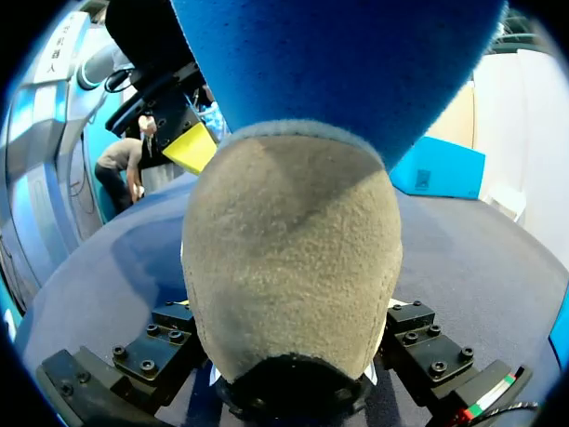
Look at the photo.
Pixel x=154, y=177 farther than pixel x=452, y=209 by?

25.6 inches

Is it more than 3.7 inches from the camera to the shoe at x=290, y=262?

no

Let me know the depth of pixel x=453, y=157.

12.7 inches

